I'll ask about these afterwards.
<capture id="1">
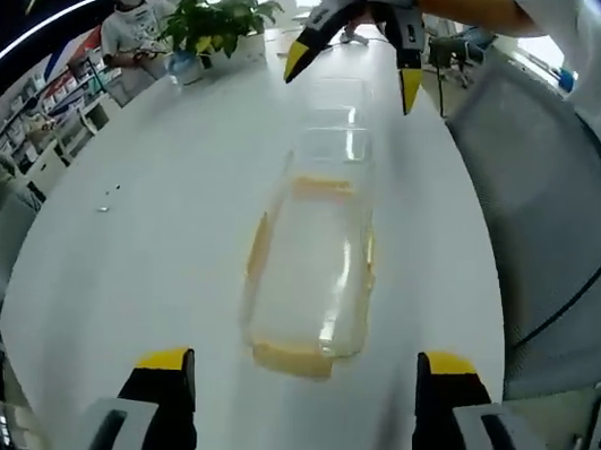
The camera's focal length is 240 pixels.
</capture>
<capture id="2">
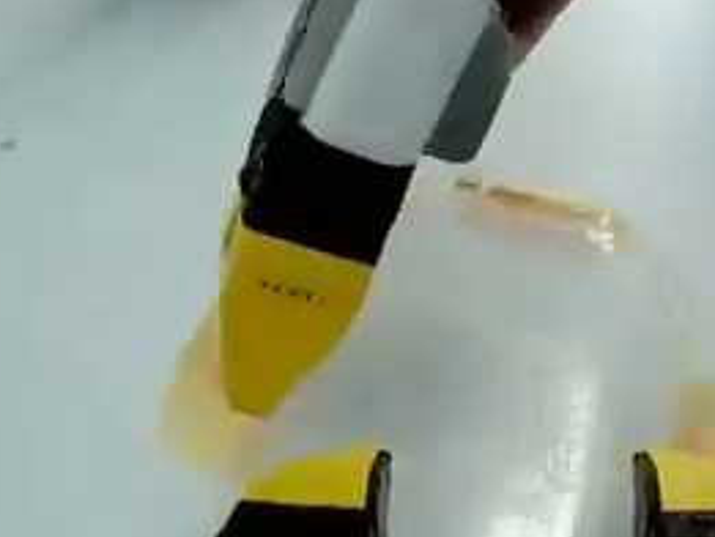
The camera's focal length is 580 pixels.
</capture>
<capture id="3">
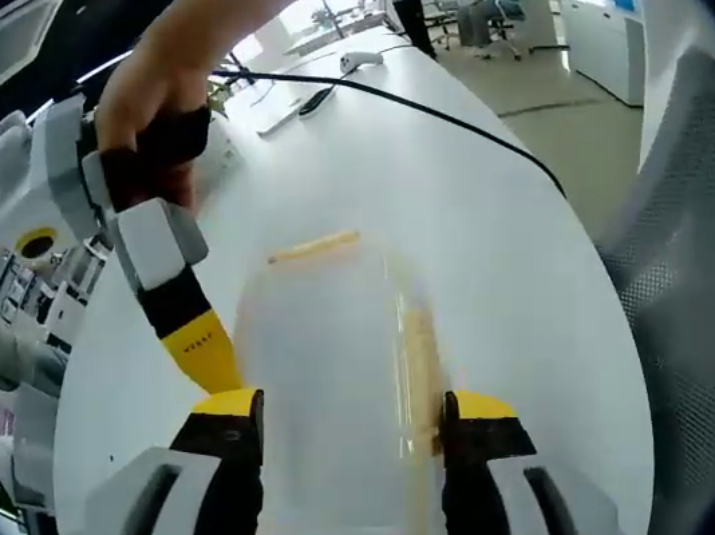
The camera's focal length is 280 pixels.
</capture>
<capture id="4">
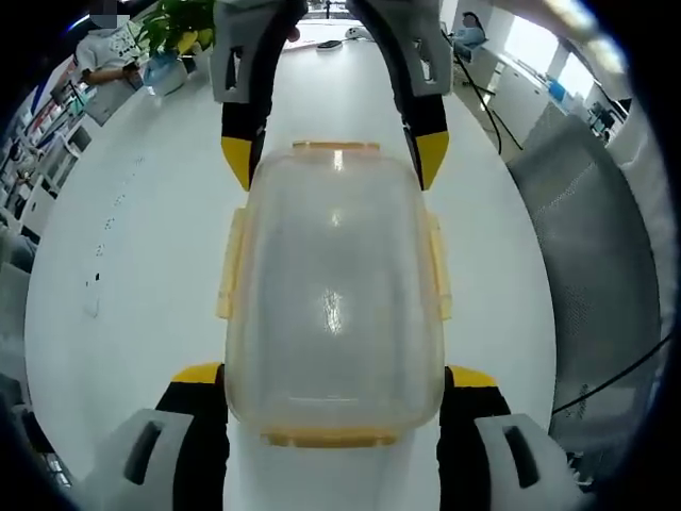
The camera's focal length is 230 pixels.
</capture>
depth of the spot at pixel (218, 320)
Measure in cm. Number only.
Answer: 16.4
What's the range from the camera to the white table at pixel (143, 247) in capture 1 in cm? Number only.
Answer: 26.4
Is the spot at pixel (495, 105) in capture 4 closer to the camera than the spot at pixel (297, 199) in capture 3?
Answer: No
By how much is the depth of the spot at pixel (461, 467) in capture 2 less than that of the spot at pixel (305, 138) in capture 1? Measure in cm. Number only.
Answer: 13.5
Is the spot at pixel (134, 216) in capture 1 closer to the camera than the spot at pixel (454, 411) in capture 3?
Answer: No
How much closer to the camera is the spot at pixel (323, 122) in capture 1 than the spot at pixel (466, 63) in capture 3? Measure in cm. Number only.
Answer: 174.6
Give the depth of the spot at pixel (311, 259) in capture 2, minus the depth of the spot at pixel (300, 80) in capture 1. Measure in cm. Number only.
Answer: -39.7
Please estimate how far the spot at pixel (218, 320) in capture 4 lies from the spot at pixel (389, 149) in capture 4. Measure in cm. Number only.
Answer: 25.6
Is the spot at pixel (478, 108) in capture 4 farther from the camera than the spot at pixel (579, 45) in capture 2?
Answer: Yes
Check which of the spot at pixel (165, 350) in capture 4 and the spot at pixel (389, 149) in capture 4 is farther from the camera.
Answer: spot at pixel (389, 149) in capture 4
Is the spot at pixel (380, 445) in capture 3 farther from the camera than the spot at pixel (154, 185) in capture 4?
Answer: No
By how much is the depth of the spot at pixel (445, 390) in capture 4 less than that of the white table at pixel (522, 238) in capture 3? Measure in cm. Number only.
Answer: 11.6
